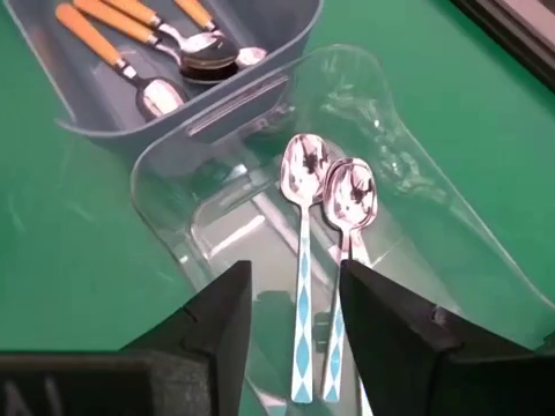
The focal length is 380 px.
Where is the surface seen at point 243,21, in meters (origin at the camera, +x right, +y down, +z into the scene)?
(-0.032, -0.171, 0.342)

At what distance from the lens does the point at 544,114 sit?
1.099 feet

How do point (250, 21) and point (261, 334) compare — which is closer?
point (261, 334)

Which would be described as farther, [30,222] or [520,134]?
[520,134]

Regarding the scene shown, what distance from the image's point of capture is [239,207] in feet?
1.00

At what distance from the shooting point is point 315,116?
32.1 cm

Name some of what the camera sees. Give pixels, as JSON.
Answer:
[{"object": "clear bin", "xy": [442, 220]}]

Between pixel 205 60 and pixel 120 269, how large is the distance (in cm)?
19.1

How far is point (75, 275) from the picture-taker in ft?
0.95

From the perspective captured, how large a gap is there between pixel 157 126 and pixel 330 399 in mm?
219

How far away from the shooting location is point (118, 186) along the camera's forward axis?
311 mm

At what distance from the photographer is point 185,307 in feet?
0.24

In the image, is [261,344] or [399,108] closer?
[261,344]

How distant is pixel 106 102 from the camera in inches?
12.77

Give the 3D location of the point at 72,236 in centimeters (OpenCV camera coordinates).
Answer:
(-16.9, 2.3, 29.9)

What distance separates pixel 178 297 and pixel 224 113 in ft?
0.49

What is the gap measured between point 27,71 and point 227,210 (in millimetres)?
236

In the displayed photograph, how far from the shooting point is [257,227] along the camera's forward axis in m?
0.30
